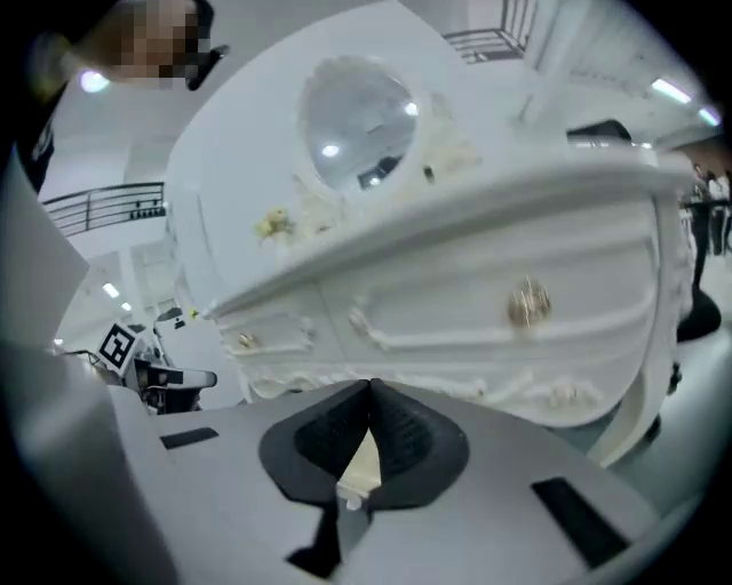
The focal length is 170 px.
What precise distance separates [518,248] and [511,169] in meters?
0.10

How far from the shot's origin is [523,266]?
7.84 inches

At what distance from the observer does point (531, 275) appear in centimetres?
20.3

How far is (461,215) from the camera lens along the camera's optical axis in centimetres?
21.7

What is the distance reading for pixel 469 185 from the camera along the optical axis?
7.41 inches

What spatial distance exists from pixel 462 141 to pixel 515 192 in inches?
13.86

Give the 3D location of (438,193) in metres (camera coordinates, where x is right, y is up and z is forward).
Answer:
(0.095, 0.136, 0.215)

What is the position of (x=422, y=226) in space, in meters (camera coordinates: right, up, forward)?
(0.082, 0.100, 0.256)

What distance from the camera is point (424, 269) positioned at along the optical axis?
284 mm

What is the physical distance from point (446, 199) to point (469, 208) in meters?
0.03

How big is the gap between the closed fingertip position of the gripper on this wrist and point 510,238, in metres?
0.25

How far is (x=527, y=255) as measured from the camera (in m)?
0.19

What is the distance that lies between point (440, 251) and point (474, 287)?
7.9 centimetres

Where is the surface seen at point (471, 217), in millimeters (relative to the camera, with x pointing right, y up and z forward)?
(141, 102, 211)

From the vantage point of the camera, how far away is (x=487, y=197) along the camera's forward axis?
0.18 metres

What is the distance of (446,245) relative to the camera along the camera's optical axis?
25.5 centimetres

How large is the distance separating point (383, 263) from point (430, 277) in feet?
0.32

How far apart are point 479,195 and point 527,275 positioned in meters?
0.14

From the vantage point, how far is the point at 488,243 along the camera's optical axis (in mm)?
214
